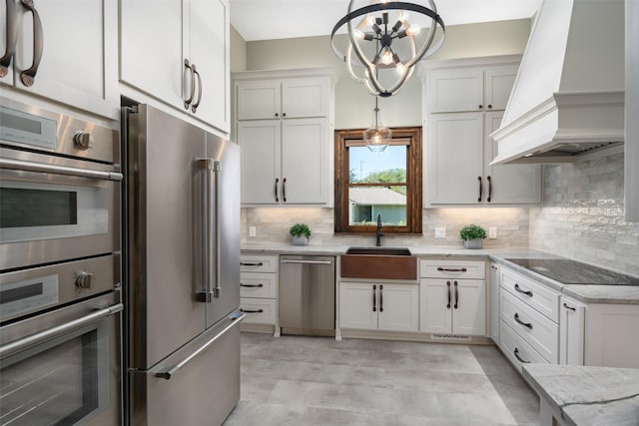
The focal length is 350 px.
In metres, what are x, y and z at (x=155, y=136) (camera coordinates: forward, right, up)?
(1.38, -0.64, 0.30)

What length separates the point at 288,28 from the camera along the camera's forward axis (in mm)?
3799

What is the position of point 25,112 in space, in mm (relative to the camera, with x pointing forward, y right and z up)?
(940, -780, 268)

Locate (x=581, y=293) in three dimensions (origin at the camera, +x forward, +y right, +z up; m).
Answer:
(1.82, 1.35, -0.42)

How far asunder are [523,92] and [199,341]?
8.77 ft

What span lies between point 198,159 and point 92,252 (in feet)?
2.13

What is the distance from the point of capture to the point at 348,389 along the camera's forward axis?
2.48 meters

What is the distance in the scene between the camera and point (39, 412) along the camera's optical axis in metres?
1.02

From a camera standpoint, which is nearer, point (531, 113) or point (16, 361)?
point (16, 361)

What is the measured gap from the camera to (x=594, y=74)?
2002mm

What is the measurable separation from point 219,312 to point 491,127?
2.98 metres

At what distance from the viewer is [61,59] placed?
1051mm

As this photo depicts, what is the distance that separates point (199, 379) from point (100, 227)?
0.94 meters

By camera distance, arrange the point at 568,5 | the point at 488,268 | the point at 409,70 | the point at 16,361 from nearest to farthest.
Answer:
the point at 16,361
the point at 409,70
the point at 568,5
the point at 488,268

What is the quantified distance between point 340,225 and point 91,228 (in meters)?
2.99

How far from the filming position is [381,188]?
13.0 feet

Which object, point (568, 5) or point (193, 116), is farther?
point (568, 5)

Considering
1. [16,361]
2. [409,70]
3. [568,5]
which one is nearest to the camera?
[16,361]

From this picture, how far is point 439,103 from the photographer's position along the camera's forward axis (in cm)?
347

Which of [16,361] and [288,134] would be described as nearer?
[16,361]

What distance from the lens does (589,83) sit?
2.00m

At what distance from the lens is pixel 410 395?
2404mm

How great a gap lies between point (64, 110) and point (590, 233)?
10.8ft
